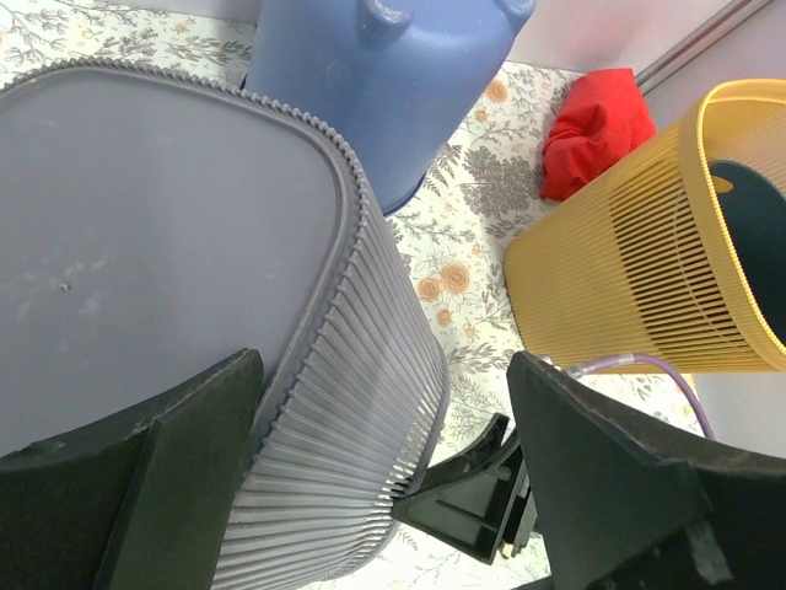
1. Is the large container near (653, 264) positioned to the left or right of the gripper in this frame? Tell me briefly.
Hmm, right.
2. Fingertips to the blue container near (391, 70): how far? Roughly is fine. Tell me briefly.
Estimated at 270 mm.
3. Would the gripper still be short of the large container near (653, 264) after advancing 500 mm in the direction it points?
No
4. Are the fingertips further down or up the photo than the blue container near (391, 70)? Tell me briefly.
In the photo, the fingertips appear further down.
